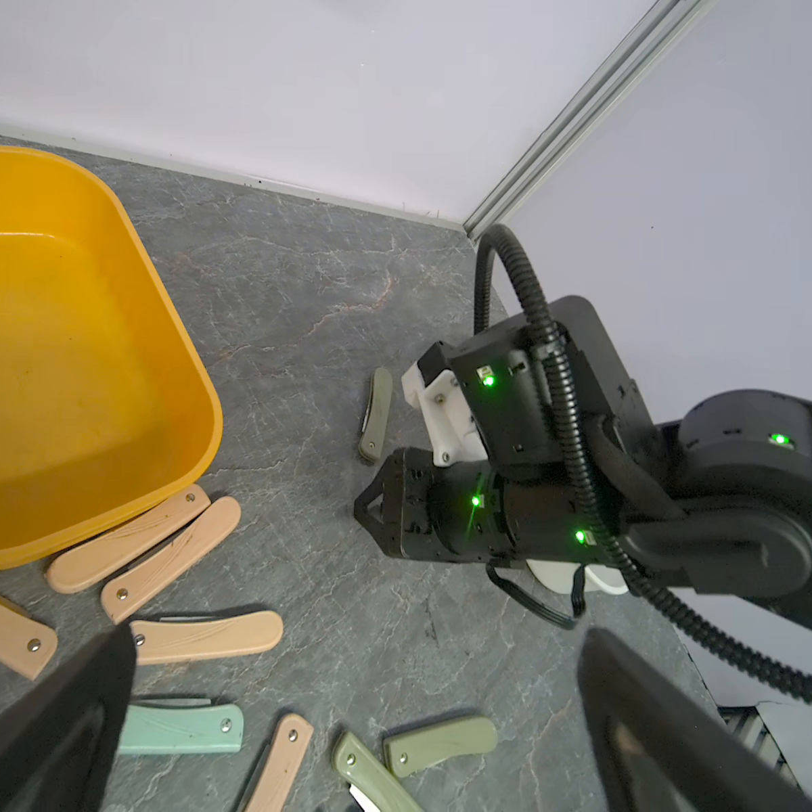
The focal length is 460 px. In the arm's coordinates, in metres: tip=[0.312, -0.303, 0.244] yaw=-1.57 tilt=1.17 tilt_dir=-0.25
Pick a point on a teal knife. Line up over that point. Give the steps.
Teal knife: pixel (180, 727)
Spot straight below the gripper: (135, 720)
Error right in the image ≈ 0.024 m
Error up in the image ≈ -0.003 m
Image right, in the arm's axes = (cos(yaw), sin(yaw)) = (cos(-1.57), sin(-1.57)) = (0.001, -1.000)
Image up, in the arm's axes = (-sin(yaw), cos(yaw)) = (1.000, 0.001)
Move = error right × image right + error up × image up = 0.024 × (0.001, -1.000) + (-0.003) × (1.000, 0.001) = (-0.003, -0.024) m
Target = tip + move = (0.312, -0.303) + (-0.003, -0.024) = (0.309, -0.327) m
Distance to move = √((-0.003)² + (-0.024)²) = 0.024 m
Lined up already (within 0.02 m)? 0.024 ≥ 0.02, so no
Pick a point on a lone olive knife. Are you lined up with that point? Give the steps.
Lone olive knife: pixel (376, 415)
Spot straight below the gripper: (135, 720)
Error right in the image ≈ 0.164 m
Error up in the image ≈ 0.239 m
Image right, in the arm's axes = (cos(yaw), sin(yaw)) = (cos(-1.57), sin(-1.57)) = (0.001, -1.000)
Image up, in the arm's axes = (-sin(yaw), cos(yaw)) = (1.000, 0.001)
Move = error right × image right + error up × image up = 0.164 × (0.001, -1.000) + 0.239 × (1.000, 0.001) = (0.239, -0.164) m
Target = tip + move = (0.312, -0.303) + (0.239, -0.164) = (0.551, -0.467) m
Distance to move = √(0.239² + (-0.164)²) = 0.290 m
Lined up (within 0.02 m)? 0.290 ≥ 0.02, so no
